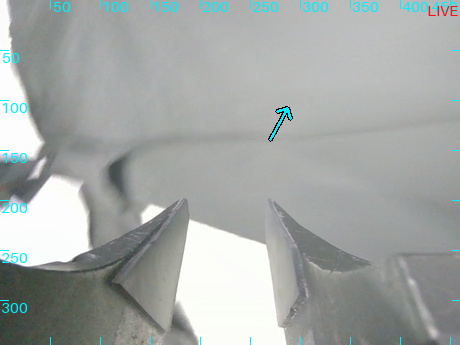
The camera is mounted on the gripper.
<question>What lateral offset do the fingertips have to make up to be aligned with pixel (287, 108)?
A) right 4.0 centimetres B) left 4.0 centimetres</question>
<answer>A) right 4.0 centimetres</answer>
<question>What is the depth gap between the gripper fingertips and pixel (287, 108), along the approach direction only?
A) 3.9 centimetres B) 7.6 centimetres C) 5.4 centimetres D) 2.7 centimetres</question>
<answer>B) 7.6 centimetres</answer>
